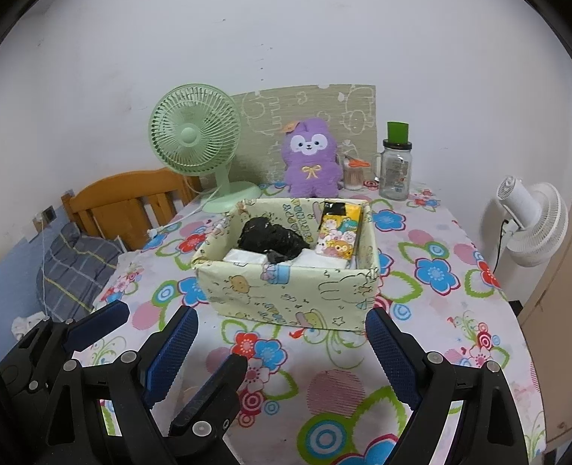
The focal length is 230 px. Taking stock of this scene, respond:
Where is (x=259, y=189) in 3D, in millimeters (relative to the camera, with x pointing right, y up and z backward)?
(-73, 122, -641)

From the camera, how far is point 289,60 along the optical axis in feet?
1.639

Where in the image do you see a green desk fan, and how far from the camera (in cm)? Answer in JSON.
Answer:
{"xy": [197, 140], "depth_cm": 43.0}

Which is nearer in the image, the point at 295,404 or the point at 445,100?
the point at 295,404

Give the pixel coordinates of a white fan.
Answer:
(534, 222)

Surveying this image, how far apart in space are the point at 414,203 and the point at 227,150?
45.4cm

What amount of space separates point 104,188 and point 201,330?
90.0 cm

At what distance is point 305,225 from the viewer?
0.351 meters

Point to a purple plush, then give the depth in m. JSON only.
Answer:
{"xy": [313, 158], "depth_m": 0.530}

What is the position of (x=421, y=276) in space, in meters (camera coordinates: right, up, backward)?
(0.206, -0.064, -0.303)

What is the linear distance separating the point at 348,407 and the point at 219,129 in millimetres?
501

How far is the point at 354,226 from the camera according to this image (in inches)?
11.77

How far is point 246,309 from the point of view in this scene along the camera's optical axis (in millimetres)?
260

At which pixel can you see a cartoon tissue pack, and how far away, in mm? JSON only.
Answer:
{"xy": [337, 230], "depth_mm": 304}

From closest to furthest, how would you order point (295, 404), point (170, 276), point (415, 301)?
point (295, 404) < point (415, 301) < point (170, 276)

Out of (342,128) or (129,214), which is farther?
(129,214)

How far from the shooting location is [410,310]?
10.13 inches

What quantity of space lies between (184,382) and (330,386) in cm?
16.5

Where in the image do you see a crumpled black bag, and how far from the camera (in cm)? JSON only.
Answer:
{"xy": [272, 235], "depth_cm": 30.1}

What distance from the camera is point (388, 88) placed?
49.5 cm

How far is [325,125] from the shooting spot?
1.845ft

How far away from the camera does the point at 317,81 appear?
52.3 centimetres

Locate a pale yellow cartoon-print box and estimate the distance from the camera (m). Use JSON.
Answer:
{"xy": [283, 293], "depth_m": 0.226}
